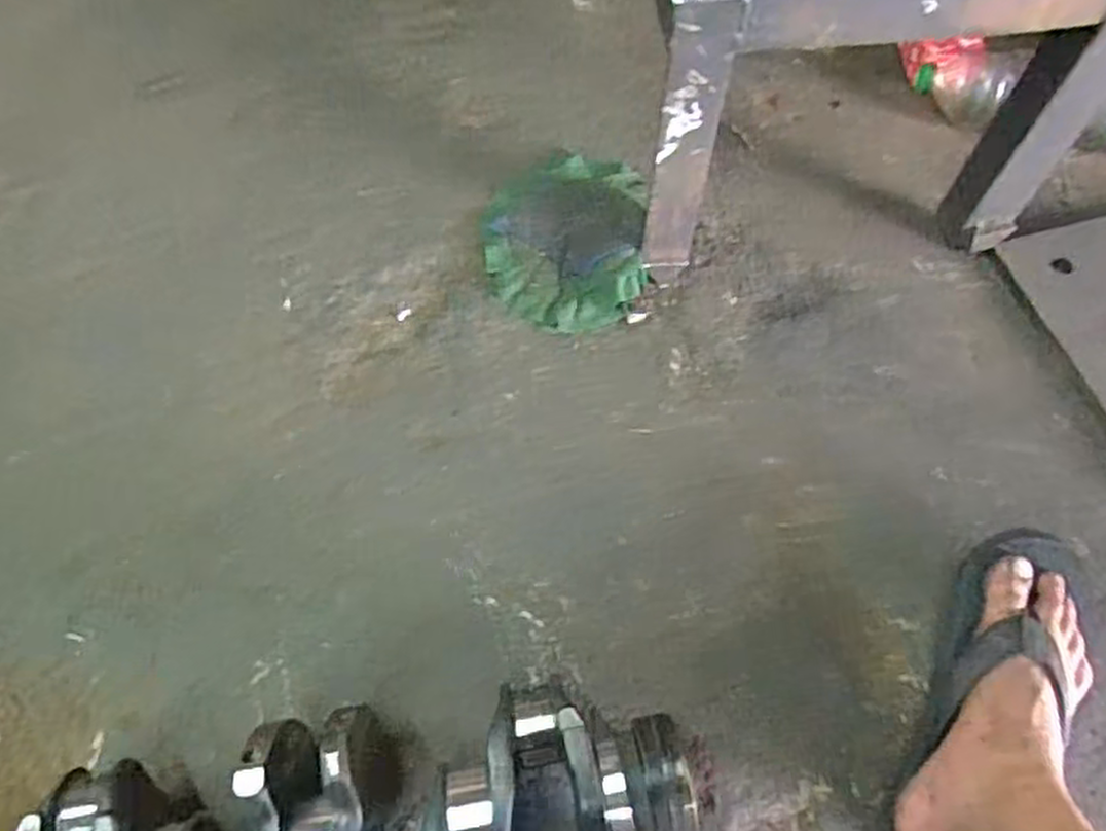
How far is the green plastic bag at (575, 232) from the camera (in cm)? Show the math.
Endpoints: (564, 152), (564, 334)
Physical size: about 18.7 cm
Size in pixels = 334 - 152 = 182 px
Focal length: about 800 px
Depth = focal length * physical size / size in pixels = 800 * 18.7 / 182 = 82.2 cm
